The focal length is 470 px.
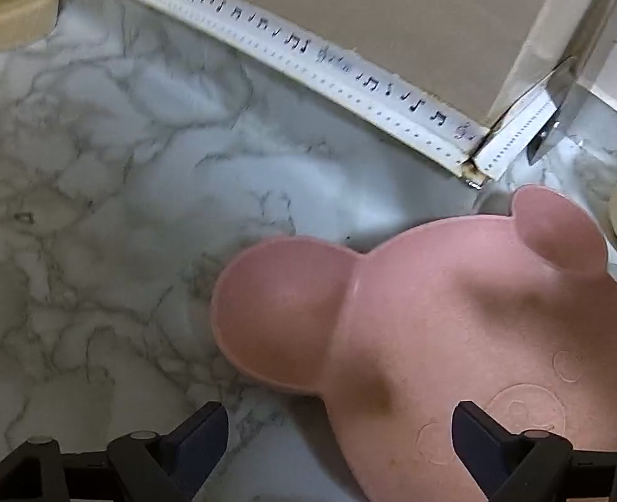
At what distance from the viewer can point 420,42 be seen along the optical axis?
8.53 inches

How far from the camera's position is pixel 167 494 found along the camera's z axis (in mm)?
72

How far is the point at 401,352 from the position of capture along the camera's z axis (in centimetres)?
20.7

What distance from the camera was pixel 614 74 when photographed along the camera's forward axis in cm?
34.2

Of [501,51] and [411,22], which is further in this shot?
[411,22]

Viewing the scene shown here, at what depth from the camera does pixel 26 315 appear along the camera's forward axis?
0.638 ft

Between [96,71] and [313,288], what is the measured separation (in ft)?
0.86

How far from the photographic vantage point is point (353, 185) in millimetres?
277

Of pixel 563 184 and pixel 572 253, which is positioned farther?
pixel 563 184

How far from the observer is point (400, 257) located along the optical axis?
0.22 m

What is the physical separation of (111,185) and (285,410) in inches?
6.33

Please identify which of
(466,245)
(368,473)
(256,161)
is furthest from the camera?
(256,161)

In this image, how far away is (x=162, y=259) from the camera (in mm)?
229

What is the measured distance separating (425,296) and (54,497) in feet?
0.62

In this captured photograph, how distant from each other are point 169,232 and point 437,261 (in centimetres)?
13.8

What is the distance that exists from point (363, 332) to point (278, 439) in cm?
6.0

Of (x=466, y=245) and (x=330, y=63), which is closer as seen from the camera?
(x=466, y=245)

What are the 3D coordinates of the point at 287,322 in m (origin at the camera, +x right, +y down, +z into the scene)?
(-0.009, 0.029, 0.193)

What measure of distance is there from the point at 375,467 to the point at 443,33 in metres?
0.20

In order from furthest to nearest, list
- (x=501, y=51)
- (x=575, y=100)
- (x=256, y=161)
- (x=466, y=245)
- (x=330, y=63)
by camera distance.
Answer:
(x=575, y=100) > (x=256, y=161) > (x=330, y=63) > (x=466, y=245) > (x=501, y=51)

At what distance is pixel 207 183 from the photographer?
0.872ft

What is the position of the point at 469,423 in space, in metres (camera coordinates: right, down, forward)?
(0.045, 0.048, 0.120)

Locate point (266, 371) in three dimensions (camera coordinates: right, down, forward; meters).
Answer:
(-0.016, 0.045, 0.173)
